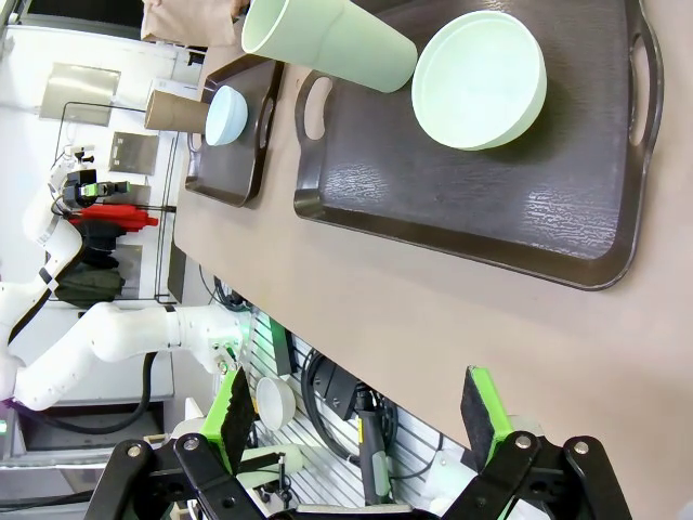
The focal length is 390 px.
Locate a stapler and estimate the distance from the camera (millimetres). There isn't a stapler in this view.
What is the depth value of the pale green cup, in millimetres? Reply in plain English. Looks like 299 millimeters.
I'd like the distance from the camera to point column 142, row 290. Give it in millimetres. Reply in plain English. Estimated at 3919 millimeters.
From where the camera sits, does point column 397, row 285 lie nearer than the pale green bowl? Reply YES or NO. NO
